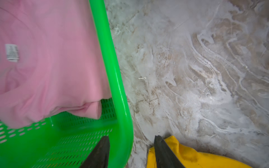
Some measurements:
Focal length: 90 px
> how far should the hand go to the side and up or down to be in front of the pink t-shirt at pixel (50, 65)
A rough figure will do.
Getting the TCP in line with the pink t-shirt at pixel (50, 65) takes 0.16 m left and 0.04 m up.
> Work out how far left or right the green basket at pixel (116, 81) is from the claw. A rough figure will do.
I need to move sideways to line up with the green basket at pixel (116, 81), and the move is 0.02 m left.
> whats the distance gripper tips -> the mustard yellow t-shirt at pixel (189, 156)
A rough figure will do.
The distance from the fingertips to the mustard yellow t-shirt at pixel (189, 156) is 0.13 m.
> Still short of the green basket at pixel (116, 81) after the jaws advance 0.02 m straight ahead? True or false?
True
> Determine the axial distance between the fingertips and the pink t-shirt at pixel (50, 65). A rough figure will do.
Measured along the approach axis, the fingertips are short of the pink t-shirt at pixel (50, 65) by 0.11 m.
